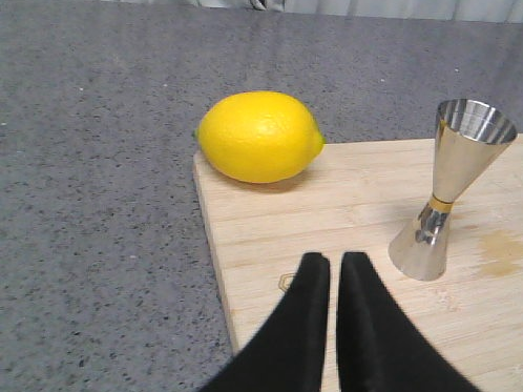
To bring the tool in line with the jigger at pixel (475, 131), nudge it right.
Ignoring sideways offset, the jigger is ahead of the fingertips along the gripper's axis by 7.6 inches.
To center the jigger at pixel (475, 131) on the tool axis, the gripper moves 3.4 inches right and 1.2 inches down.
